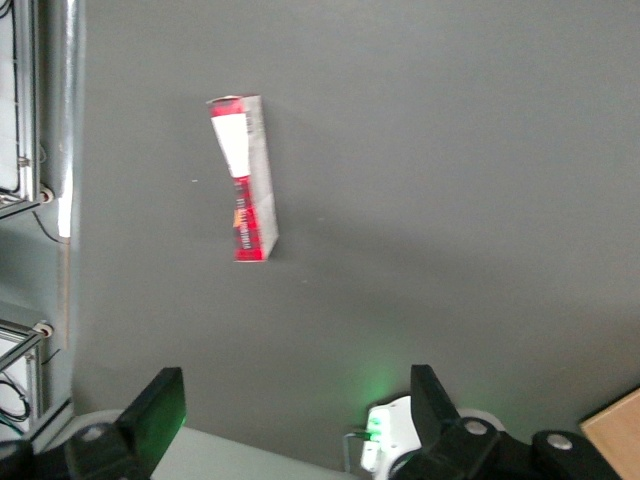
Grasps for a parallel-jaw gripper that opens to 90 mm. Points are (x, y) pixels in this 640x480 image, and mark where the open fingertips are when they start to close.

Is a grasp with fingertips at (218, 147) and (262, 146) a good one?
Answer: No

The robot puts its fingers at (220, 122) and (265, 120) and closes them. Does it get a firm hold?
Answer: No

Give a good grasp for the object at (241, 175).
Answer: [[226, 209], [272, 179]]

